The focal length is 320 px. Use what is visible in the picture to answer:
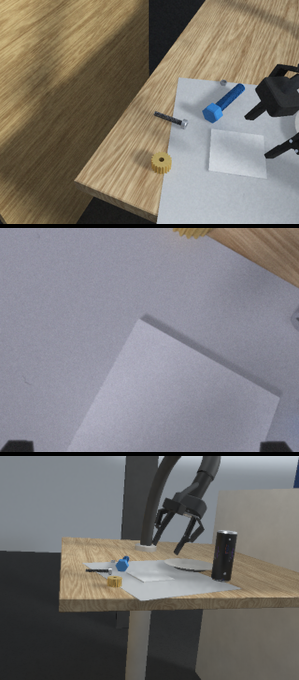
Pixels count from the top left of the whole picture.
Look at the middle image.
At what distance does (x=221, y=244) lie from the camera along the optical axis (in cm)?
20.4

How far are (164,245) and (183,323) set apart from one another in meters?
0.049

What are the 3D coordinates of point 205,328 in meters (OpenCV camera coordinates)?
(0.033, -0.007, 0.190)

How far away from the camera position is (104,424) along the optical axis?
16.2 centimetres

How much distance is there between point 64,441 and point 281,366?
131mm

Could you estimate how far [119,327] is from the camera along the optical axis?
0.178 meters

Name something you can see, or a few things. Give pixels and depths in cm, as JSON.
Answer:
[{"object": "tile", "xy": [171, 411], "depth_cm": 17.1}]

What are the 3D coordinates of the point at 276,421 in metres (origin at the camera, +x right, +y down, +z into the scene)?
(0.073, 0.047, 0.187)

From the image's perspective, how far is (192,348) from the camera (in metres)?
0.181

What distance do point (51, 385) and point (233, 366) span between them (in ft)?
0.335

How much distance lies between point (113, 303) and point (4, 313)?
0.057m

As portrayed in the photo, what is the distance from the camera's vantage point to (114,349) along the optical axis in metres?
0.175

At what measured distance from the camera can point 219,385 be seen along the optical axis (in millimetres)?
180

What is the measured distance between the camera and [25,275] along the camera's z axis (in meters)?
0.173

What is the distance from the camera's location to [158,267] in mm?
191
